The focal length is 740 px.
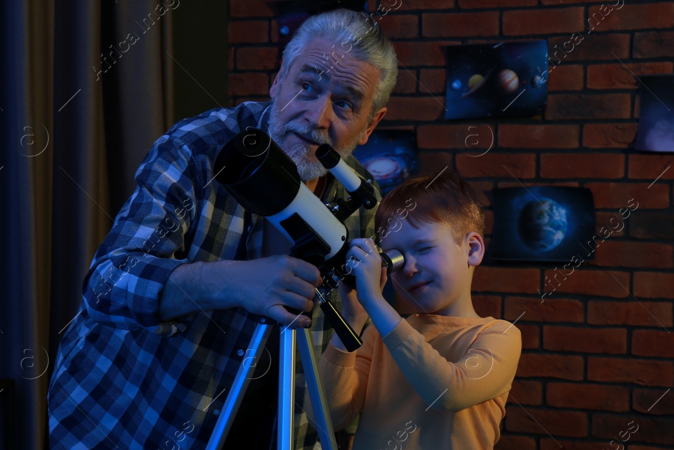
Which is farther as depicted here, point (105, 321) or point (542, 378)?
point (542, 378)

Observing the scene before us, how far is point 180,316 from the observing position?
3.74 feet

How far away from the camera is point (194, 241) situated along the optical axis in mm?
1330

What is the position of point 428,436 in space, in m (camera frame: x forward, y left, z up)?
(1.19, -0.15, -0.34)

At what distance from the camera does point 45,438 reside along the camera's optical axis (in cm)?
212

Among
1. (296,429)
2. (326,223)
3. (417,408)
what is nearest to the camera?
(326,223)

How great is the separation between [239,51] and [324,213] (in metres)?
1.72

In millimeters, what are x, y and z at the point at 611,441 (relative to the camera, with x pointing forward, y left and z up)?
(2157, -818, -645)

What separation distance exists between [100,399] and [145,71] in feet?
4.25

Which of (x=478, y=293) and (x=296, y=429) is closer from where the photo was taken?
(x=296, y=429)

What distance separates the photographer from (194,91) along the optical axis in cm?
260

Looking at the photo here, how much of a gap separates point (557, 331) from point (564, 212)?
36 centimetres

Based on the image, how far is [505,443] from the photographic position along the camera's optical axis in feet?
7.39

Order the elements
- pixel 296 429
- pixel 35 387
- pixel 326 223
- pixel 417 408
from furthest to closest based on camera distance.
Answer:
pixel 35 387 → pixel 296 429 → pixel 417 408 → pixel 326 223

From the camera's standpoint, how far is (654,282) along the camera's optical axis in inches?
84.3

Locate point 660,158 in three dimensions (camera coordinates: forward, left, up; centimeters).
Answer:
(214, -95, 20)

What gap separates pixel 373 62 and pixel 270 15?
1277 millimetres

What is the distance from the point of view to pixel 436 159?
2364mm

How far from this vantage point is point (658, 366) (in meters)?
2.12

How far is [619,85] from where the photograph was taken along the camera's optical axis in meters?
2.19

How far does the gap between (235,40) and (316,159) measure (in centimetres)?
139

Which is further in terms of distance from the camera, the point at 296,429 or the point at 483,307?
the point at 483,307

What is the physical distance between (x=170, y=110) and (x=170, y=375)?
53.7 inches
